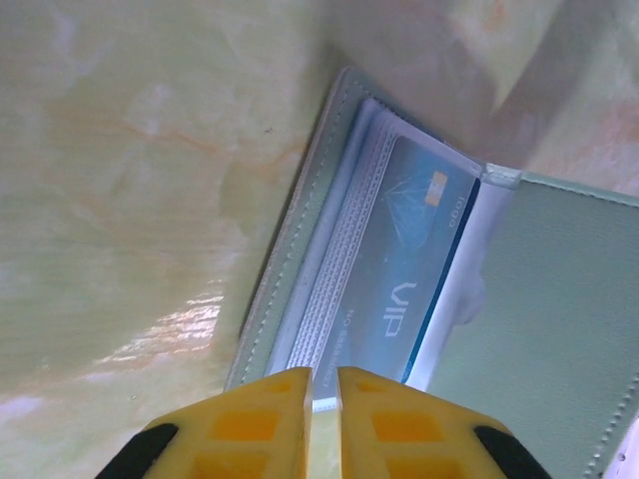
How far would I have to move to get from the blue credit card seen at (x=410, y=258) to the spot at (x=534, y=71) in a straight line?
Approximately 10.5 cm
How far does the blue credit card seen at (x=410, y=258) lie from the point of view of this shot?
Approximately 14.2 cm
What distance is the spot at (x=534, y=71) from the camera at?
Approximately 17.0 cm
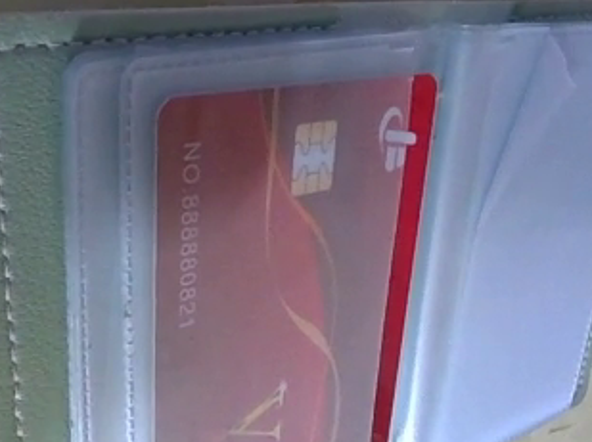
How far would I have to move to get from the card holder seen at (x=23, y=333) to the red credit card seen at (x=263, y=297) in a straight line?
Approximately 3.7 cm
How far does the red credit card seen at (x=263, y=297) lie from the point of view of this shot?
Approximately 11.4 cm
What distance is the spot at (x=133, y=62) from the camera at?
Approximately 8.8 cm
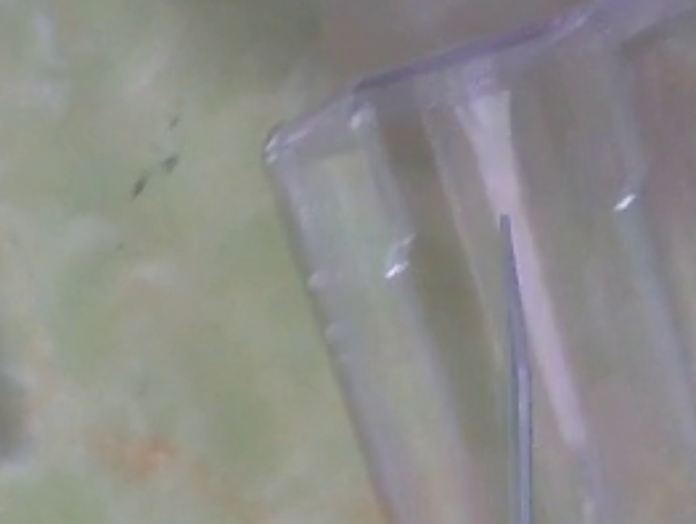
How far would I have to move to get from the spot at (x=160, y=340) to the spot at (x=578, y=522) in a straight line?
Approximately 8.7 cm
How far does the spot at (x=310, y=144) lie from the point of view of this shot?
Approximately 19.5 cm
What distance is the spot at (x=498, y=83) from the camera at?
Approximately 19.3 cm
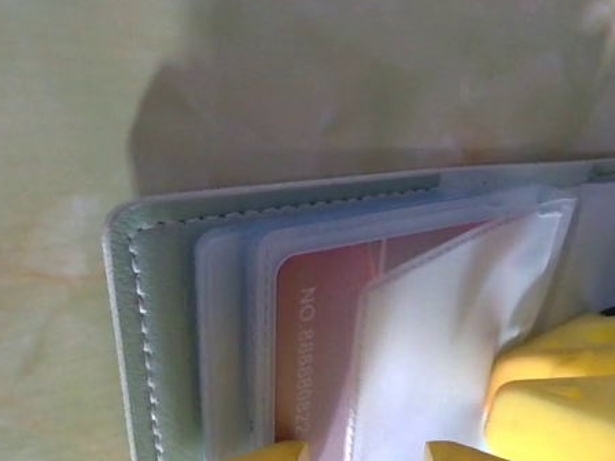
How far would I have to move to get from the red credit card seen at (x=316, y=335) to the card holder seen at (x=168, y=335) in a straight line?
Approximately 2.3 cm
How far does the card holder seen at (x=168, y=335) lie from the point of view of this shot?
Approximately 8.4 cm
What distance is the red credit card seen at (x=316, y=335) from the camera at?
Approximately 8.7 cm
